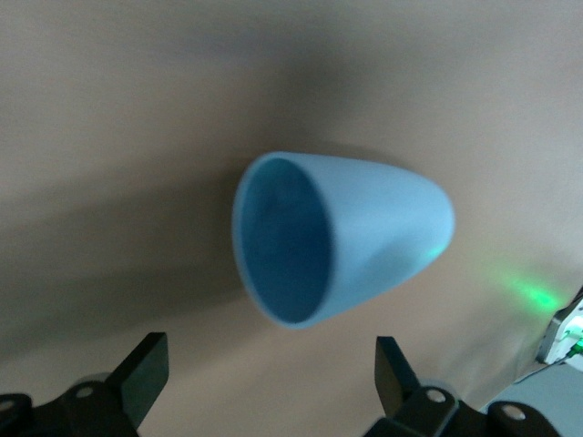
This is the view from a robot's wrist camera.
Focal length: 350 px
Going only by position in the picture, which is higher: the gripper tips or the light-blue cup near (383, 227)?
the light-blue cup near (383, 227)

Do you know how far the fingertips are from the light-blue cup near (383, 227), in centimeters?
7.9

